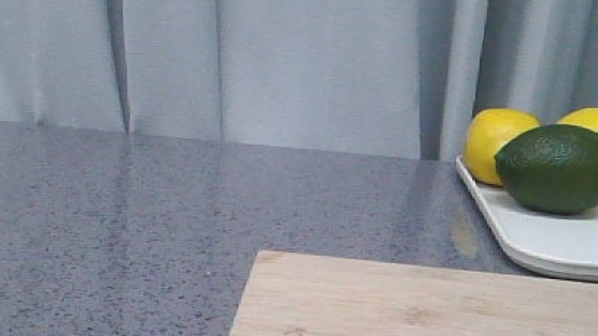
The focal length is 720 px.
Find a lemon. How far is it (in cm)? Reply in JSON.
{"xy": [493, 126], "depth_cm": 56.9}
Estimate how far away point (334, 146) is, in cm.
67.6
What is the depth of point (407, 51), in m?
0.641
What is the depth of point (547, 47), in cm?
65.6
